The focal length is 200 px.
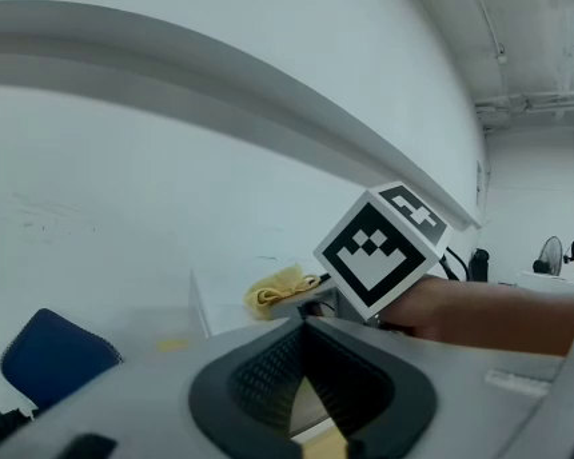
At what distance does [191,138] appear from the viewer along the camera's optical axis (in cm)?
49.8

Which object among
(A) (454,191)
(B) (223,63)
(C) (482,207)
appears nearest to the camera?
(B) (223,63)

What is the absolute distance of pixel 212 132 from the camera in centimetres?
52.6

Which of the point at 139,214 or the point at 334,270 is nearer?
the point at 334,270

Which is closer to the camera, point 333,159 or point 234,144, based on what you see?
point 234,144

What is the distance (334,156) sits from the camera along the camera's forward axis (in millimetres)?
773

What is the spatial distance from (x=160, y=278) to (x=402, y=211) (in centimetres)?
58.0

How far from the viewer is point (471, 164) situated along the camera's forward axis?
4.861ft

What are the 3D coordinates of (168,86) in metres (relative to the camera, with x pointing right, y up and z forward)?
(-0.329, 0.392, 0.439)

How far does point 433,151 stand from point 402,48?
56.8cm

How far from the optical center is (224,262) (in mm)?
587

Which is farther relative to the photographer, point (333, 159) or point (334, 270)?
point (333, 159)

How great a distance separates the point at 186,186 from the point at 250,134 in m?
0.250

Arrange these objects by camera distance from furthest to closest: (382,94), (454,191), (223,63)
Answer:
(454,191) → (382,94) → (223,63)

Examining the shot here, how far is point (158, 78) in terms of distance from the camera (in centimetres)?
41.9

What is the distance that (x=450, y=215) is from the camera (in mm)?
1606

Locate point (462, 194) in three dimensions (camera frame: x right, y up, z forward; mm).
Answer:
(1453, 288, 1325)

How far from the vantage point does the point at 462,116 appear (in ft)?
4.134

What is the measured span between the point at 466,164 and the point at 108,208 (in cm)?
229.0

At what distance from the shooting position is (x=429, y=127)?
0.870m

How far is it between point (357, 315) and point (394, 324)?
0.135 feet

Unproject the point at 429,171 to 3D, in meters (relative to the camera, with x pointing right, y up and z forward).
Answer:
(0.752, 0.307, 0.904)

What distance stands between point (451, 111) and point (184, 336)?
201.2cm
